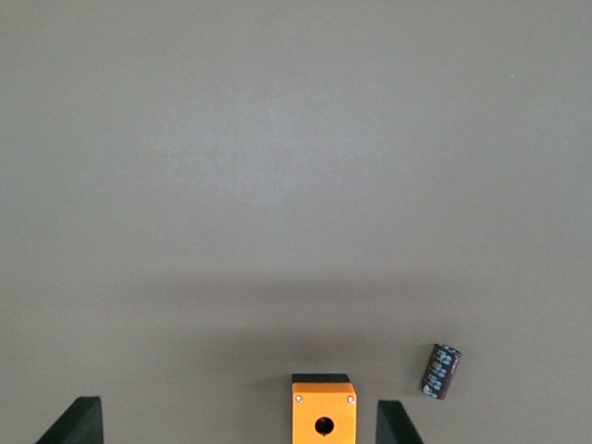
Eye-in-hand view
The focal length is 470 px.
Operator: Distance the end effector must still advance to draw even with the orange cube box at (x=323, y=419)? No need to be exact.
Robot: 36 centimetres
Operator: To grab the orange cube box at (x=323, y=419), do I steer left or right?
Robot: Right
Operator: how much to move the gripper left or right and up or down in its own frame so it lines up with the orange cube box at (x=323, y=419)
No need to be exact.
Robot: Right: 7 centimetres and down: 19 centimetres
